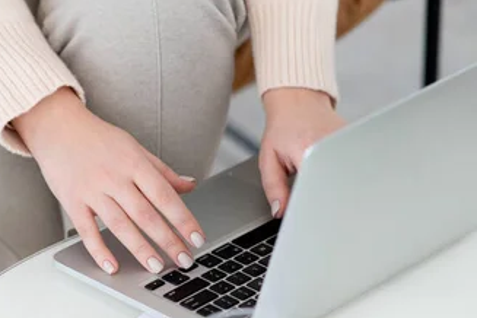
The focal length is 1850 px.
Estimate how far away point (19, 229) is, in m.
1.934
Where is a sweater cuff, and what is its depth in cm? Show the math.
Location: (15, 75)
Edges: (6, 22), (28, 153)
Size in the image = sqrt((28 - 6)^2 + (153 - 22)^2) = 133 px
True size ≈ 12.0 cm
Depth = focal length * true size / size in the image = 1850 * 12.0 / 133 = 166.9 cm
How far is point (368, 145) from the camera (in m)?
1.320
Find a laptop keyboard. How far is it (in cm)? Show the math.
Location: (222, 274)
Edges: (171, 301), (277, 232)
Size in the image = sqrt((277 - 171)^2 + (301 - 232)^2) = 126 px
True size ≈ 10.1 cm
Depth = focal length * true size / size in the image = 1850 * 10.1 / 126 = 148.3 cm
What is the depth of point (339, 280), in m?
1.396
